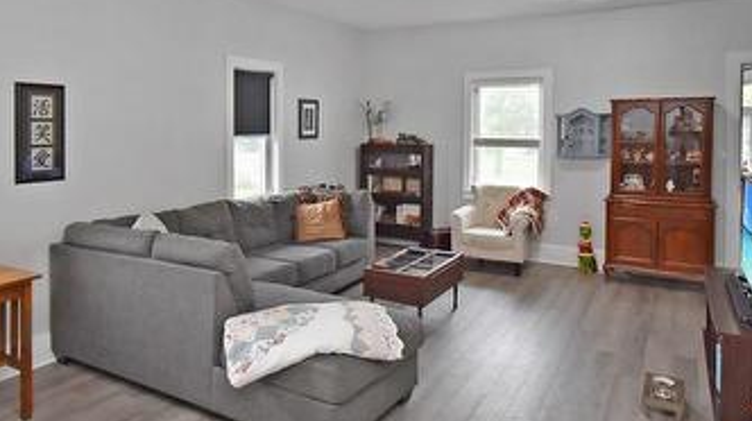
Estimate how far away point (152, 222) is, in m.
4.344
